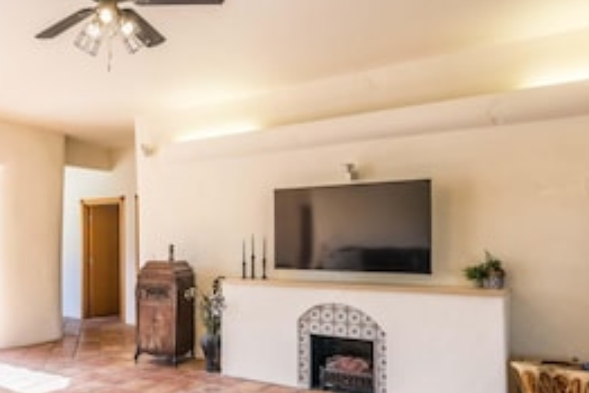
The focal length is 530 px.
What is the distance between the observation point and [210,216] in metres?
5.67

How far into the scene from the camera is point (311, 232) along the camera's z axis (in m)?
5.04

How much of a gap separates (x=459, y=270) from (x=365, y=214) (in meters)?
0.86

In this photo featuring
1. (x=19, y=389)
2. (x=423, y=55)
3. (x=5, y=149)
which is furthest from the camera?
(x=5, y=149)

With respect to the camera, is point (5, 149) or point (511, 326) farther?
point (5, 149)

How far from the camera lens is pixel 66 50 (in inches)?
157

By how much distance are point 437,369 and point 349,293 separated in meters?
0.85

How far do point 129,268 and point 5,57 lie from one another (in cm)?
458

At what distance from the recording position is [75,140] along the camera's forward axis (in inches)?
284

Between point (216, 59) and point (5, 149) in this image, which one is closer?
point (216, 59)

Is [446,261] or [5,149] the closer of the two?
[446,261]

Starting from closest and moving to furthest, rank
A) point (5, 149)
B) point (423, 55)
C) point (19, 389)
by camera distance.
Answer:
point (19, 389) < point (423, 55) < point (5, 149)

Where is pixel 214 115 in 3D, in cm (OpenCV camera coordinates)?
(-94, -84, 571)

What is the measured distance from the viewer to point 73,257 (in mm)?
8125

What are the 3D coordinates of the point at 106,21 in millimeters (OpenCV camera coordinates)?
(-1034, -929, 2756)

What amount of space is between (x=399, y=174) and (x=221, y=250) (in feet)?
6.32

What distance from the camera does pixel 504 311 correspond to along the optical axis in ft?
13.5

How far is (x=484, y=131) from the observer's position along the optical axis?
4.69m

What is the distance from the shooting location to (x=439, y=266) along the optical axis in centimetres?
475

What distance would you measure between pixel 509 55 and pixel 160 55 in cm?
268

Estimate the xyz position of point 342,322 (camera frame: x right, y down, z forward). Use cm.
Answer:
(33, 108, 457)

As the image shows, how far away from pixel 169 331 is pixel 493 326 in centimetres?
290

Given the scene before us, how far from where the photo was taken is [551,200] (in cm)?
448
